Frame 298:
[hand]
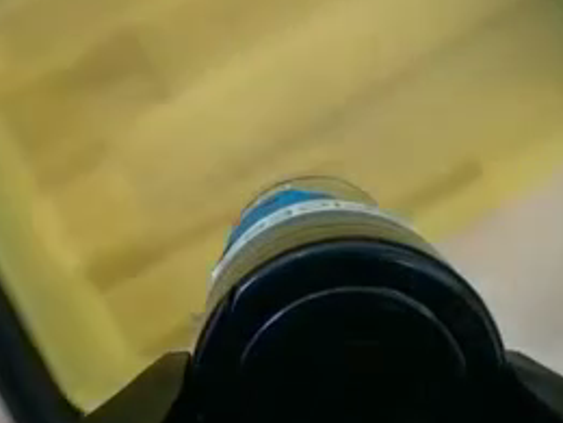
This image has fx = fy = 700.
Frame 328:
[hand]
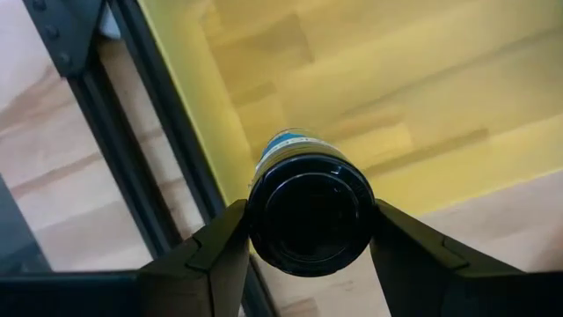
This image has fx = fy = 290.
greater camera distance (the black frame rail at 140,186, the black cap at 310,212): The black frame rail.
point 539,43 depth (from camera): 192 millimeters.
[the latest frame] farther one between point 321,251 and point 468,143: Point 468,143.
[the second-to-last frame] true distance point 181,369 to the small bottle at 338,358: 22 millimeters.
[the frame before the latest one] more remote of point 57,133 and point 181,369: Point 57,133.
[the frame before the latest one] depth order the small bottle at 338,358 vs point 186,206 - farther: Point 186,206.
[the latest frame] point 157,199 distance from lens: 234 millimeters.
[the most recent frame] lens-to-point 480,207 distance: 216 millimeters.
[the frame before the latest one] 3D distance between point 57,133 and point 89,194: 30 millimeters.
